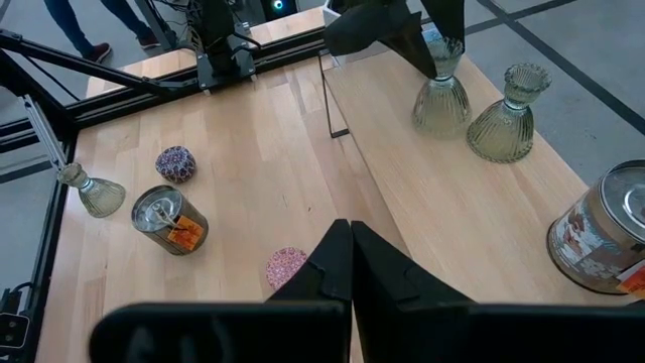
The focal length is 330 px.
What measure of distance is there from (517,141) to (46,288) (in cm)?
70.0

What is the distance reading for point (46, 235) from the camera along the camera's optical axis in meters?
0.564

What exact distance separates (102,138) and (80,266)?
288mm

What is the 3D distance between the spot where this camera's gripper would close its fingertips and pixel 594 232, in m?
0.235

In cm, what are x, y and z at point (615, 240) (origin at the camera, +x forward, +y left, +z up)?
(22.8, -20.8, -4.2)

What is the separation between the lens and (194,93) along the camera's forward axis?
721 millimetres

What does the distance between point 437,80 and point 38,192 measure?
2.424 ft

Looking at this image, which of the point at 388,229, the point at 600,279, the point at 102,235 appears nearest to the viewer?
the point at 600,279

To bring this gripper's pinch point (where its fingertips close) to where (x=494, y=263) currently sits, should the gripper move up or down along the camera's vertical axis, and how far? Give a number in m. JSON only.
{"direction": "down", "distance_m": 0.059}

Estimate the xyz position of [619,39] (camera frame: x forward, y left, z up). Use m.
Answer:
(1.776, -1.635, 0.769)

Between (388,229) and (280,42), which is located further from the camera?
(280,42)

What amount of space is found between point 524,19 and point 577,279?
7.381ft

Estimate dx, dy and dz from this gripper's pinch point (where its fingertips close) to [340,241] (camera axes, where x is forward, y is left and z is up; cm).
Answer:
(-2.2, 0.5, 0.2)

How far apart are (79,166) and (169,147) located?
157 millimetres

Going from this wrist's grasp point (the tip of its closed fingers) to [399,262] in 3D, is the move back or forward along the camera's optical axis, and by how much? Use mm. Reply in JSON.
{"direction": "back", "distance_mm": 34}

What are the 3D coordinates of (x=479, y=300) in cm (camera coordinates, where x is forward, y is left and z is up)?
(28.6, -14.0, -10.6)

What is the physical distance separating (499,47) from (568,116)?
58.0 cm

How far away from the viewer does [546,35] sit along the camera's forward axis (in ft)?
6.139

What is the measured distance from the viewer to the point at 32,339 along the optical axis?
0.466m

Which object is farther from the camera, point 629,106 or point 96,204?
point 629,106

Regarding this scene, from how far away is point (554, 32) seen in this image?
6.162 ft

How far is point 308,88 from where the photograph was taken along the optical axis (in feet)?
2.238

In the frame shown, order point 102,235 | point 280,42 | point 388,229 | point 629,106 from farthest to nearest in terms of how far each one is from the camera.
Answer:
point 629,106 → point 280,42 → point 102,235 → point 388,229

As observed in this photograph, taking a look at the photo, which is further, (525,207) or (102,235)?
(102,235)

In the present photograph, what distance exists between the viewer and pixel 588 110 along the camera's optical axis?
1.549 meters

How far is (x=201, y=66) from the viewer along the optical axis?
2.358 feet

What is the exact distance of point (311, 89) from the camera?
67.9 centimetres
